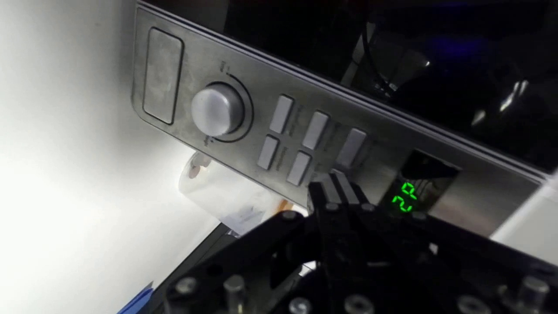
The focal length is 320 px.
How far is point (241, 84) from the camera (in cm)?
19.6
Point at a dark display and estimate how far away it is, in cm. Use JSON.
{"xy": [413, 176], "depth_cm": 17.2}
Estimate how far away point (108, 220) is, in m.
0.318
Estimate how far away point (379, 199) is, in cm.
18.6
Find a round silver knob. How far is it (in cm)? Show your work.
Location: (216, 110)
Endpoints: (203, 89), (232, 132)
Apparent size = √((232 − 203)² + (132 − 89)²) = 52 px
Physical size ≈ 3.2 cm
Depth = focal length × physical size ÷ apparent size = 320 × 3.2 ÷ 52 = 19.7 cm
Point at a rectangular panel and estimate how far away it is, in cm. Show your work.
Location: (162, 76)
Endpoints: (158, 119), (166, 32)
Apparent size = √((166 − 158)² + (119 − 32)²) = 87 px
Physical size ≈ 6.4 cm
Depth = focal length × physical size ÷ apparent size = 320 × 6.4 ÷ 87 = 23.5 cm
